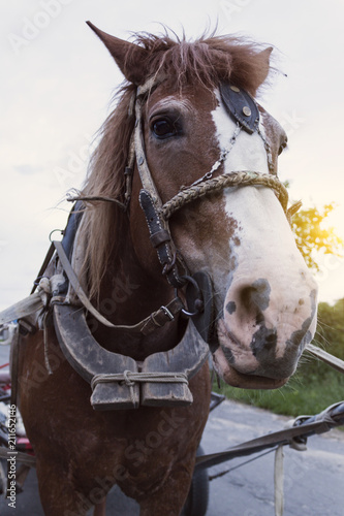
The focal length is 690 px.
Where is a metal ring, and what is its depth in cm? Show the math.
Pixel: (197, 296)
Endpoints: (190, 276), (191, 316)
Span in the image = sqrt((191 - 190)**2 + (316 - 276)**2) = 40 px
True span ~ 6.5 cm
Depth = focal length * true span / span in the image = 690 * 6.5 / 40 = 112.1 cm
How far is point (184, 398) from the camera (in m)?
1.27
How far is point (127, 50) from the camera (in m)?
1.31
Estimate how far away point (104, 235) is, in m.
1.34
